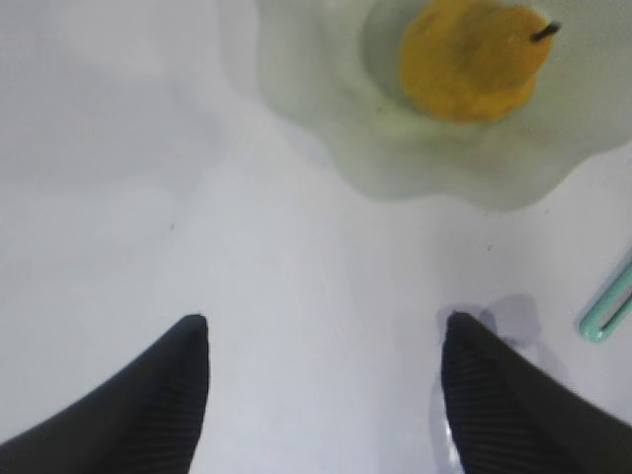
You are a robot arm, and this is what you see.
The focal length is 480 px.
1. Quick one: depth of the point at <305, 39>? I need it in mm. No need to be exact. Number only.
307
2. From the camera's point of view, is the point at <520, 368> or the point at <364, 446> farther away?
point at <364, 446>
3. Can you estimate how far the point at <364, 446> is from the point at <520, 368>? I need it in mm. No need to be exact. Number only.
241
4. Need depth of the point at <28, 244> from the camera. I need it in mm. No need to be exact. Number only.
316
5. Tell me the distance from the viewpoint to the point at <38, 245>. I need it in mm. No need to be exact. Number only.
315
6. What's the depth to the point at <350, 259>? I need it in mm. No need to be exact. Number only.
307
